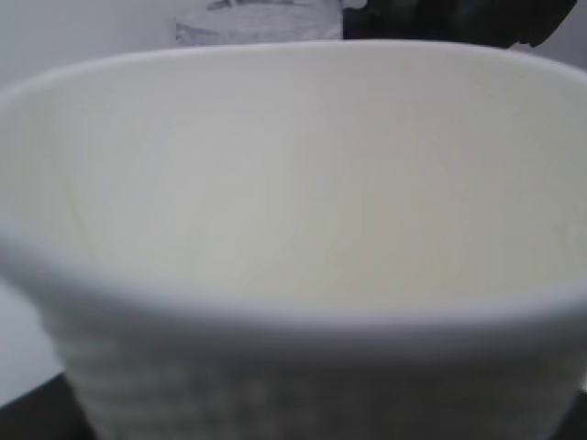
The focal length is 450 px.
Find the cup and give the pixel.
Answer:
[293,229]

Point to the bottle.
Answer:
(261, 23)

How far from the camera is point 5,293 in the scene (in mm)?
368
